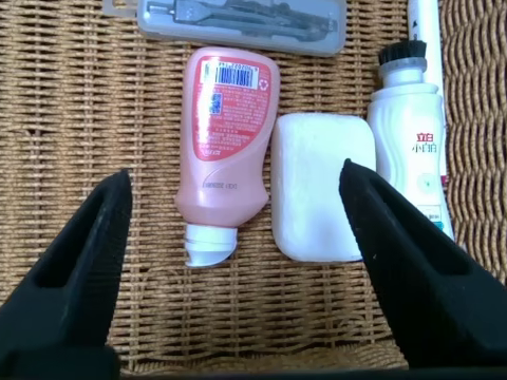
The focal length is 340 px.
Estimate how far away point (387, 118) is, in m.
0.206
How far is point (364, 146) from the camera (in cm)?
19.8
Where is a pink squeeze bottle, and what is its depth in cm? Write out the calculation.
Location: (231, 75)
Opposite edges: (219, 262), (234, 50)
Span in pixels = sqrt((234 - 219)^2 + (262 - 50)^2) = 213 px
Actual span ≈ 11.5 cm
Distance = focal length * actual span / span in pixels = 340 * 11.5 / 213 = 18.4 cm
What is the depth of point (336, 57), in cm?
22.8
